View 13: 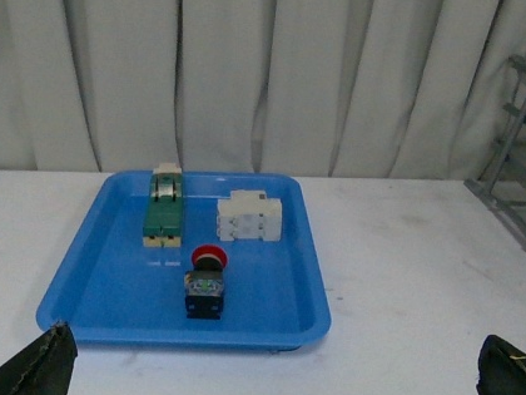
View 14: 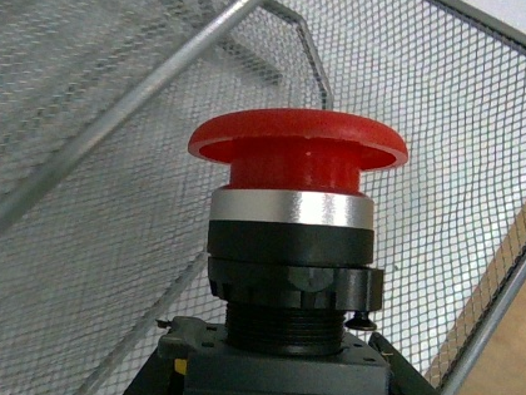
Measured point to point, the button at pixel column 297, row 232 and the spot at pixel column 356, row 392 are 1 in apart.
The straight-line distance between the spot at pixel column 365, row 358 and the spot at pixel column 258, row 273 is 1 in.
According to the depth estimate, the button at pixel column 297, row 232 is 3 in from the camera.
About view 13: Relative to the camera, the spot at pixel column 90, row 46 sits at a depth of 25 in.
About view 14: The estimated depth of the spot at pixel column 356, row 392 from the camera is 3 in.
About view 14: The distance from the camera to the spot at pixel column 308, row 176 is 3 in.
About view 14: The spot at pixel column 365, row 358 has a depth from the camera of 3 in.
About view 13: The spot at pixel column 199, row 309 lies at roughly 19 in from the camera.
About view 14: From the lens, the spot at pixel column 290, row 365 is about 3 in away.
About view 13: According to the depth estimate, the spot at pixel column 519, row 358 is 4 in from the camera.
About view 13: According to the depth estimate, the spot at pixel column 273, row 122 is 28 in from the camera.
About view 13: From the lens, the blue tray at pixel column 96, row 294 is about 20 in away.
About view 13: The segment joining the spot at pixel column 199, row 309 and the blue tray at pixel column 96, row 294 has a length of 4 in.
